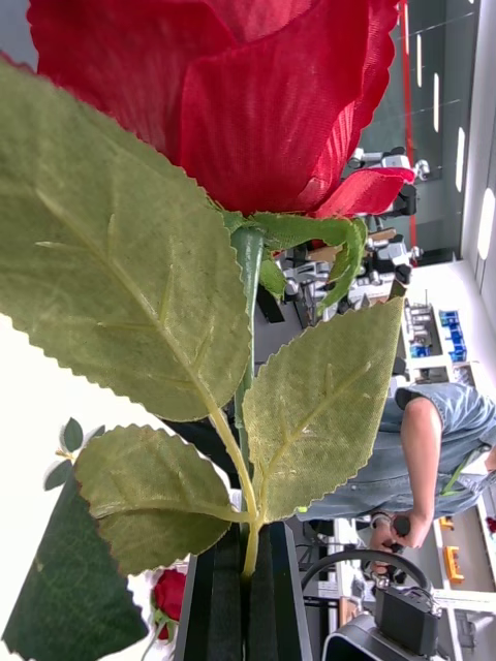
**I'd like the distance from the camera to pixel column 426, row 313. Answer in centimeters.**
Around 581.4 centimeters.

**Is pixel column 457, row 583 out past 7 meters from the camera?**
No.

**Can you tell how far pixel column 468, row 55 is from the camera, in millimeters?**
It's roughly 4392 millimeters from the lens.

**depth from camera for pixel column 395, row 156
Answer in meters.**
The depth is 2.572 meters.

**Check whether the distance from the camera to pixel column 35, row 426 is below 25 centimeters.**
No.

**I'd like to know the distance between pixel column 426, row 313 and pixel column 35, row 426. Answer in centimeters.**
Estimated: 605.5 centimeters.

